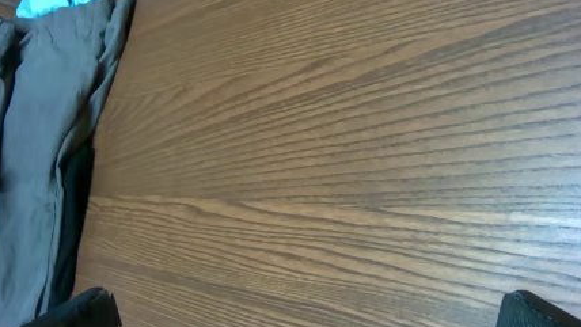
What depth would a depth sensor at the camera report for the shorts at x=26, y=181 (cm)? Digits only. 59.3
Compute the depth of the surface at x=532, y=49 in camera coordinates. Measure in cm. Digits only. 25.6
Along the viewing direction, how far away is the surface at x=481, y=258 (cm)? Digits only. 25.5
depth from camera for the surface at x=378, y=159
Measure in cm. Digits only. 31.1
Distance of the surface at x=511, y=243 from the lens (cm)? Digits only. 24.5
Is the surface at x=448, y=277 or is the surface at x=264, y=224 the farther one from the camera? surface at x=264, y=224
